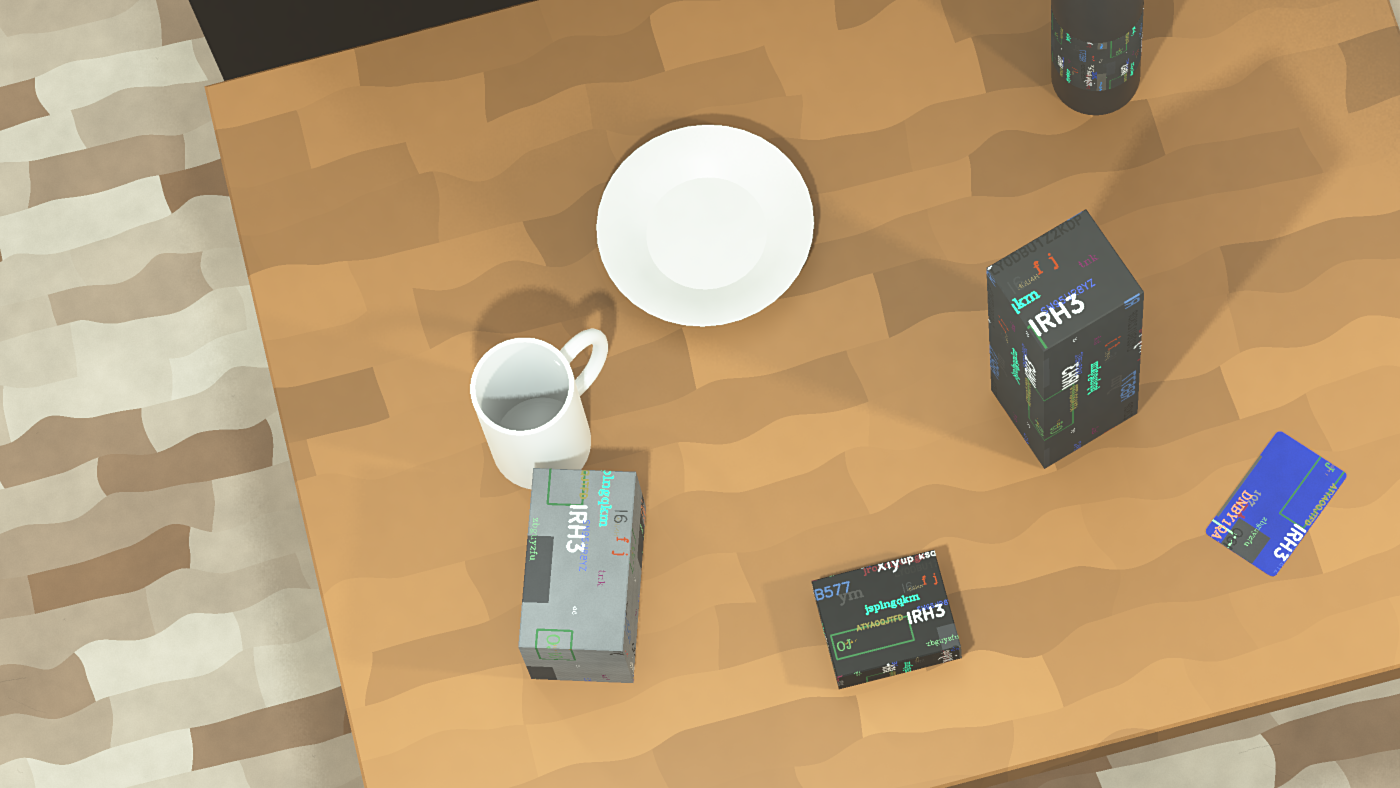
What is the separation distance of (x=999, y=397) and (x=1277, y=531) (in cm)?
20.0

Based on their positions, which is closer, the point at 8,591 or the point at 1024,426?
the point at 1024,426

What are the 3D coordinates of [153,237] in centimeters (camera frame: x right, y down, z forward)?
(-47.1, -13.5, 364.0)

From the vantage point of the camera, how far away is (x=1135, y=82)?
2821 millimetres

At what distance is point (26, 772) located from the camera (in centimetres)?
348.3

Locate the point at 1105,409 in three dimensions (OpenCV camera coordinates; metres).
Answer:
(0.260, 0.010, 2.714)

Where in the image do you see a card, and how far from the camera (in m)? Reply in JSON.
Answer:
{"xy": [1276, 503], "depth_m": 2.730}

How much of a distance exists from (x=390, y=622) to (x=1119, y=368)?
50.2 cm

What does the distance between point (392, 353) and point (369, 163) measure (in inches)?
5.50

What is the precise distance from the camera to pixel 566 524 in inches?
105.78

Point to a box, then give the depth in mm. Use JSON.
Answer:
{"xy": [886, 619], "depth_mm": 2697}

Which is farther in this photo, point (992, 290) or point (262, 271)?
point (262, 271)

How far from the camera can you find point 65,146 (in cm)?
367.7

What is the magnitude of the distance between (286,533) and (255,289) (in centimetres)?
72.4

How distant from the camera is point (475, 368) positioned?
2.69 m

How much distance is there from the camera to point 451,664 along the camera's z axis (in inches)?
107.77

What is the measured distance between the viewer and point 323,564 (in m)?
2.77

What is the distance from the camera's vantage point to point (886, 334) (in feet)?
9.16
